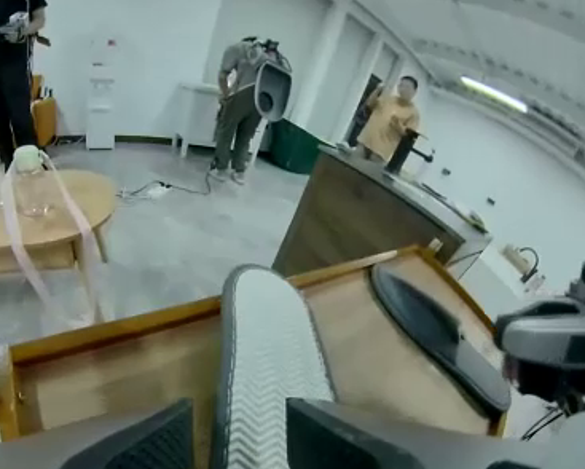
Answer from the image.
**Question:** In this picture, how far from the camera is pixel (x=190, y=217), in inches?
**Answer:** approx. 59.4 inches

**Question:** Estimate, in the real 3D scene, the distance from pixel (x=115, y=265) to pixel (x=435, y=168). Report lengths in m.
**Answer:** approx. 5.976 meters

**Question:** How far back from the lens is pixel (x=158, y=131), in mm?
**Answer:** approx. 2550 millimeters

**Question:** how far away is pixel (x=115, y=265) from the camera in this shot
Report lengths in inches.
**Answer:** approx. 36.7 inches

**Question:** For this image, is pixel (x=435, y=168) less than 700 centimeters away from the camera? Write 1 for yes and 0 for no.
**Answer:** 1

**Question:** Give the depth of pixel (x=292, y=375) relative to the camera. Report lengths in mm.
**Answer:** approx. 119 millimeters

